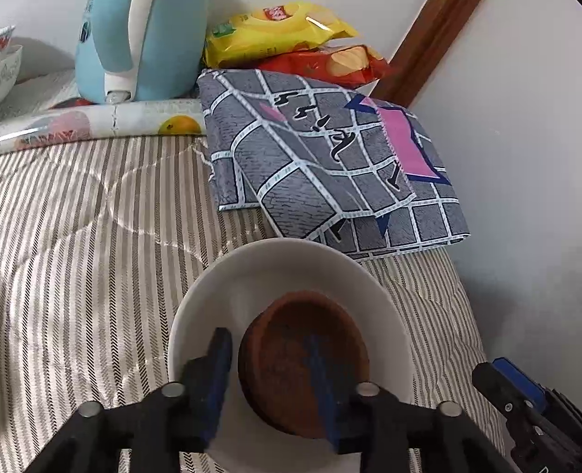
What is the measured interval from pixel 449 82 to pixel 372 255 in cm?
38.2

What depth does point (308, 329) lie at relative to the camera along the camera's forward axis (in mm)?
132

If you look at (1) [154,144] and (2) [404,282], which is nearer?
(1) [154,144]

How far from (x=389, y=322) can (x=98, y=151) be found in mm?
261

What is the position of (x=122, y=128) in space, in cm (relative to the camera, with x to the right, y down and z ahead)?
(-14.3, -9.8, 20.3)

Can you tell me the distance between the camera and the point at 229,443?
0.089 m

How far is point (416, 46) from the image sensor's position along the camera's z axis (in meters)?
0.387

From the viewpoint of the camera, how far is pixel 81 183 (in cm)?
17.8

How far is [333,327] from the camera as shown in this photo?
0.139 metres

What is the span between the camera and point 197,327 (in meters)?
0.110

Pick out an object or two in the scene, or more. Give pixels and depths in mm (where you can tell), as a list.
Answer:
- folded grey patterned cloth [333,160]: 234 mm
- small brown bowl [297,340]
- white bowl [292,266]: 150 mm
- light blue kettle [140,22]

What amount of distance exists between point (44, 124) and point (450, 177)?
21.50 inches

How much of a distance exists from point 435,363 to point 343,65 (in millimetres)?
299

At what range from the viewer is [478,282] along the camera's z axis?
14.82 inches

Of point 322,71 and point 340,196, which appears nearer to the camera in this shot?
point 340,196

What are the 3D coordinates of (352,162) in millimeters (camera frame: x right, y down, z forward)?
(56, -68, 248)

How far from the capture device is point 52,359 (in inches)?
4.27

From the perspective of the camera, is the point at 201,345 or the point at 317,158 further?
the point at 317,158
